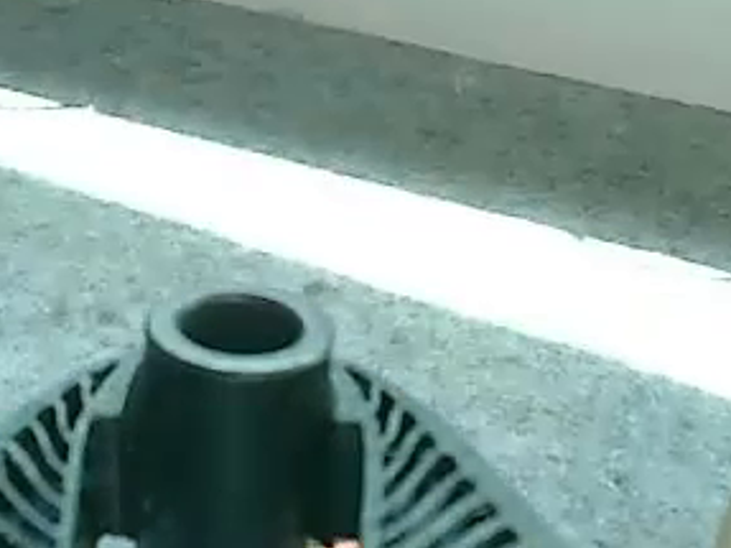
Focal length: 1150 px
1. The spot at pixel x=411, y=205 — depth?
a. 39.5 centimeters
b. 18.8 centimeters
a. 39.5 centimeters
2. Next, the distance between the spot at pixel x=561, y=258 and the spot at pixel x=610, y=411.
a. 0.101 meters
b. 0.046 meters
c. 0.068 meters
c. 0.068 meters
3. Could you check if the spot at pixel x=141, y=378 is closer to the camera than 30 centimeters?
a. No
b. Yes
b. Yes
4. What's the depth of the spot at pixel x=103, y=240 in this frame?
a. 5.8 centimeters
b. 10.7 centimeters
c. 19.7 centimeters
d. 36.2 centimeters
d. 36.2 centimeters
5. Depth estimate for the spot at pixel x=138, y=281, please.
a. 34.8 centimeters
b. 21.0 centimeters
a. 34.8 centimeters
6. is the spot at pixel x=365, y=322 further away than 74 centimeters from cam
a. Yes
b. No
b. No
